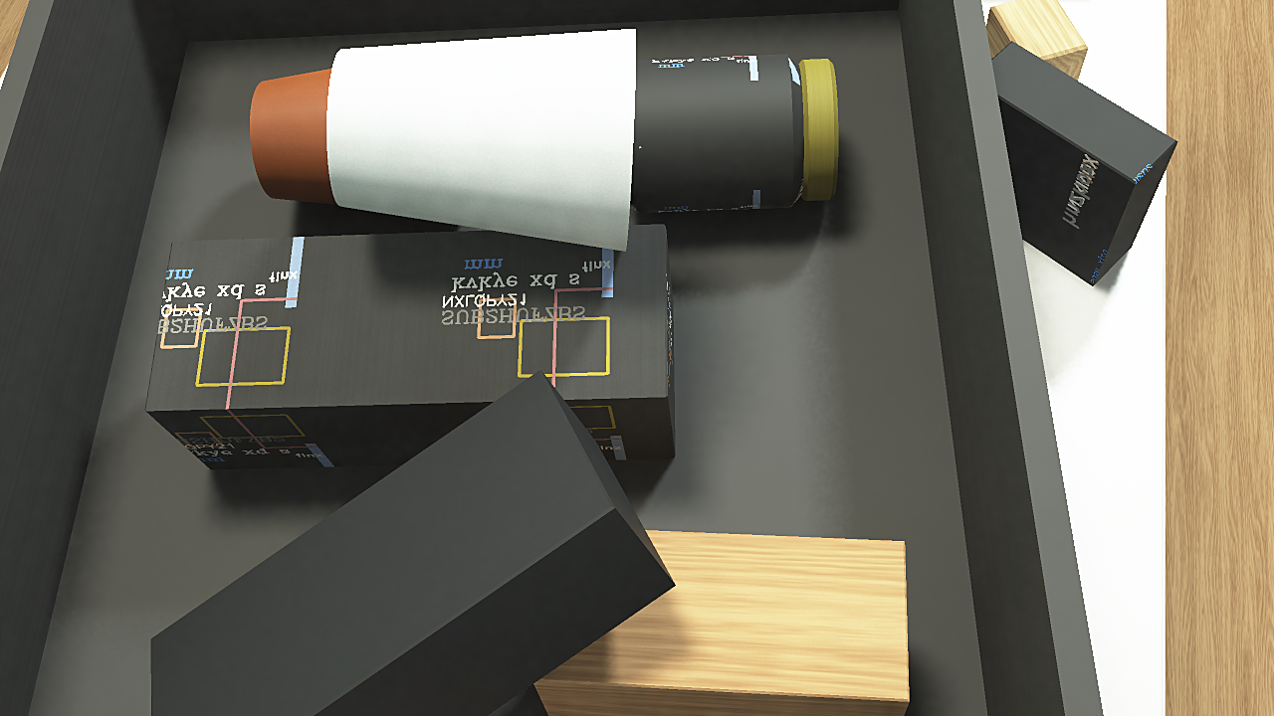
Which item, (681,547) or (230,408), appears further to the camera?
(230,408)

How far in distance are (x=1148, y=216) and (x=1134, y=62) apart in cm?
9.6

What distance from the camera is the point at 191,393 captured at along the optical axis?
0.519m

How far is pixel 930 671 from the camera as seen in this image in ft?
1.689

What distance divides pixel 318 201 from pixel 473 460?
0.226 metres

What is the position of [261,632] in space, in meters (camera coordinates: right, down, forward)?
(-0.122, 0.090, 0.432)

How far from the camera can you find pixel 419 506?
0.439m

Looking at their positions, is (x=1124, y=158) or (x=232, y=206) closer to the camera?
(x=1124, y=158)

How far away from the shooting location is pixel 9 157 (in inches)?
20.82

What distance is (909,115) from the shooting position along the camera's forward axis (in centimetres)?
65.4

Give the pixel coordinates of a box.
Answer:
(407, 342)

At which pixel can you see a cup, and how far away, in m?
[490,133], 0.472 m

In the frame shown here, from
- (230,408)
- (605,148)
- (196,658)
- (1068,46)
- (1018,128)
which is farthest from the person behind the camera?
(1068,46)

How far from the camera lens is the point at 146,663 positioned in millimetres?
538

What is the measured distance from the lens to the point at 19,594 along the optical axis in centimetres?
52.7

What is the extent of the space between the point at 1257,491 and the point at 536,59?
49.59 inches

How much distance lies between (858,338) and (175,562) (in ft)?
1.018

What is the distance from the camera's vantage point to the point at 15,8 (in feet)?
6.558

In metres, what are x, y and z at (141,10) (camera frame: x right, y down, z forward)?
(-0.245, -0.172, 0.656)
